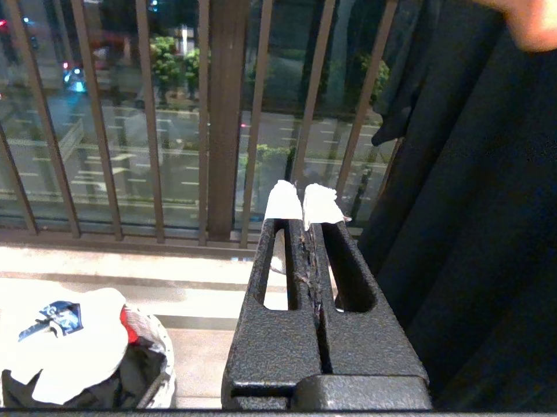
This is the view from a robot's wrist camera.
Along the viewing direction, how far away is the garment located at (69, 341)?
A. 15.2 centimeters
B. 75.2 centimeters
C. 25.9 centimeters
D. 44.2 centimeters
B.
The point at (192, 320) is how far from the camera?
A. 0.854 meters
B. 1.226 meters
B.
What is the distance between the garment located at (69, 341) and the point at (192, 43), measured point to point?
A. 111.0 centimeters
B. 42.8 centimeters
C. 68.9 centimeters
C.
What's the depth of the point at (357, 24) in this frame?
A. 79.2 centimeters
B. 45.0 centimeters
A.
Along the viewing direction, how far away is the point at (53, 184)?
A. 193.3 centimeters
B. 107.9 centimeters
B.
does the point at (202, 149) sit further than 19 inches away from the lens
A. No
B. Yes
B.
